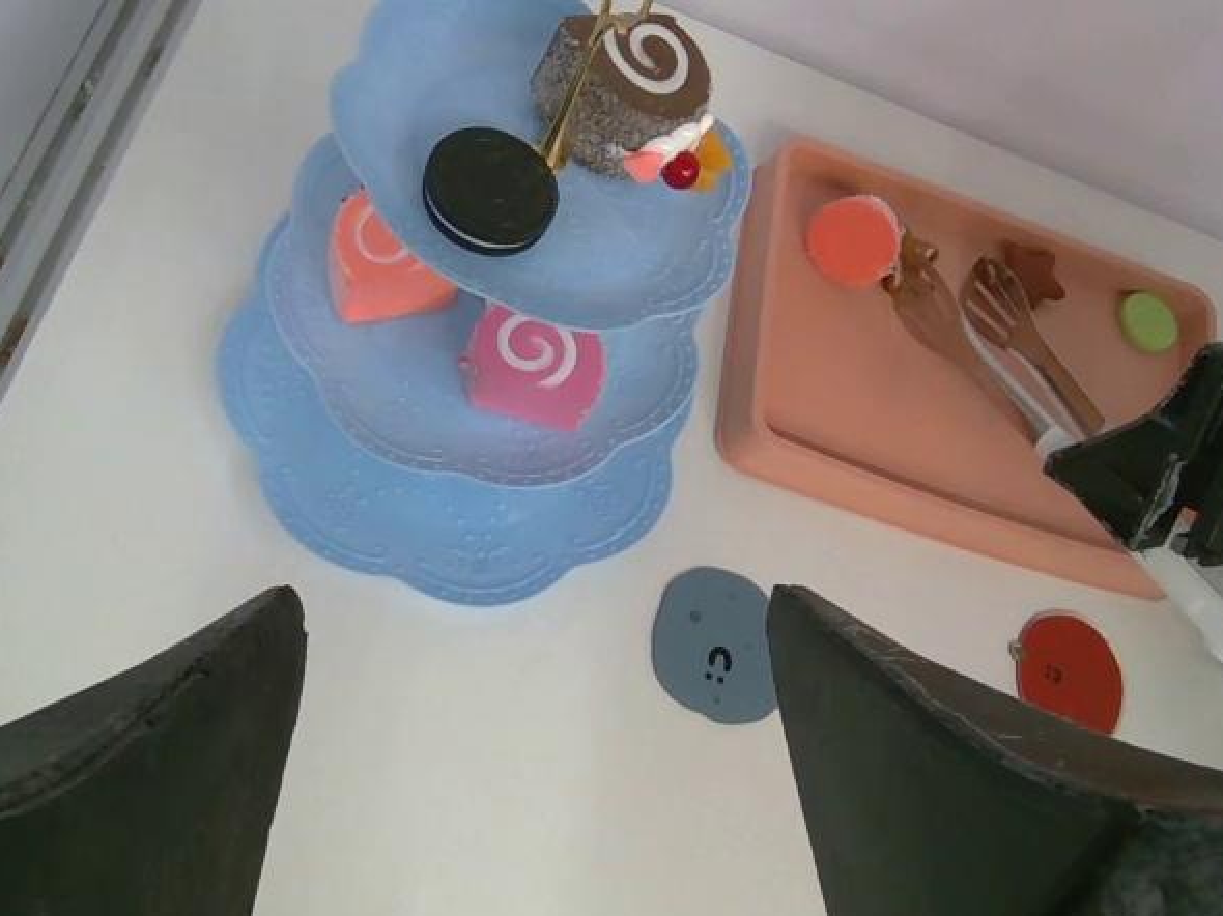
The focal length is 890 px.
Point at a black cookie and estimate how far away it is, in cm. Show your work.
Pixel: (488, 177)
Opposite edges: (427, 161), (550, 222)
Apparent span = sqrt((550 - 427)**2 + (222 - 161)**2) = 137 px
Actual span ~ 4.5 cm
Distance = focal length * actual span / apparent span = 890 * 4.5 / 137 = 29.2 cm
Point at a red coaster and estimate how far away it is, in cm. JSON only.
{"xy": [1068, 672], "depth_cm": 55.8}
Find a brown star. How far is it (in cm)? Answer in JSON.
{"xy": [1027, 260], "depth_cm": 61.3}
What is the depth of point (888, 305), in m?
0.584
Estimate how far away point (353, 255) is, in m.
0.366
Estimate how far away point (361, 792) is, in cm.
44.1
